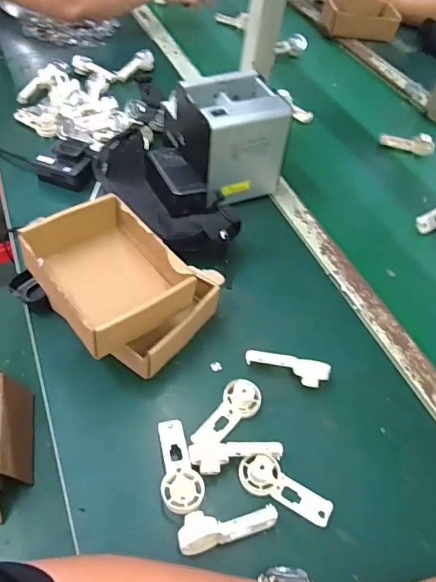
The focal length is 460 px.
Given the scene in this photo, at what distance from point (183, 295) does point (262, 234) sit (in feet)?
0.768

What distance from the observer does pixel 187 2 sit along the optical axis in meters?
1.118

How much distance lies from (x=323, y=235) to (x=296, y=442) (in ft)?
1.100

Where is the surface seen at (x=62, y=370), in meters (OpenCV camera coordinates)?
(-0.181, 0.093, 0.527)

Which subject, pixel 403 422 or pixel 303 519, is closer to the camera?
pixel 303 519

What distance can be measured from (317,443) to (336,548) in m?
0.101

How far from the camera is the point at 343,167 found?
34.22 inches

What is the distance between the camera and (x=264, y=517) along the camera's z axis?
1.415 ft

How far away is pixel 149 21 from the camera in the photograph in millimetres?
1147

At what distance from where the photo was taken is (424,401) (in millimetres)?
544

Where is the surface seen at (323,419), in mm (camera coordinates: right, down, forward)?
(115, 143, 517)

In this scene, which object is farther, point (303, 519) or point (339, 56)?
point (339, 56)

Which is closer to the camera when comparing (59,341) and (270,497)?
(270,497)

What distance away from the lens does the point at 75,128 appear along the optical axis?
78.9cm

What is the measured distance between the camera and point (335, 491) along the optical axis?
1.538 feet

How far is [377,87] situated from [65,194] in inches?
28.68

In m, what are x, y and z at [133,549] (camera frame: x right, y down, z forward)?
(-0.078, 0.239, 0.417)

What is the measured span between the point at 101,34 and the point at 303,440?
3.457ft

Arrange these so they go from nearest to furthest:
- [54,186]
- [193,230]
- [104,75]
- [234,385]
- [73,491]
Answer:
[73,491] < [234,385] < [193,230] < [54,186] < [104,75]

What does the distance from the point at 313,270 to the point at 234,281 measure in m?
0.117

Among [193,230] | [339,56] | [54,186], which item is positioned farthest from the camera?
[339,56]

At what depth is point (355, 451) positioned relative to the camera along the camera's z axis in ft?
1.636

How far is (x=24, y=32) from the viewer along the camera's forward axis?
109.0 centimetres
